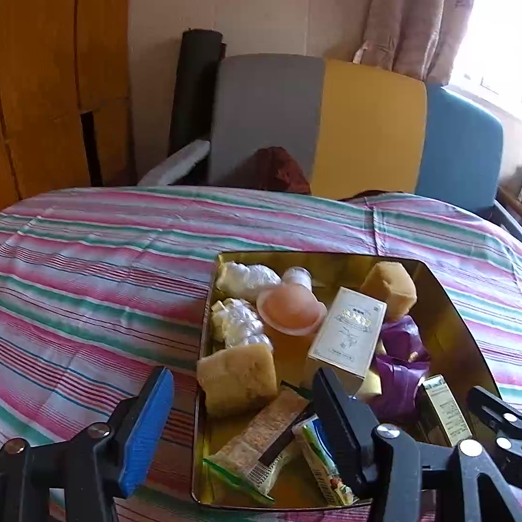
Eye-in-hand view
In terms of distance to the camera, which is greater: the gold tray or the yellow sponge @ (236, 377)? Tell me briefly.
Answer: Looks like the gold tray.
To grasp the yellow sponge @ (236, 377), what opening width is needed? I need it in centimetres. Tell me briefly.
Answer: Approximately 5.5 cm.
Measure the yellow sponge @ (236, 377) to the gold tray @ (456, 357), straight line. I need it in centimetres. Tell me briefly.
Answer: Estimated: 25.1 cm.
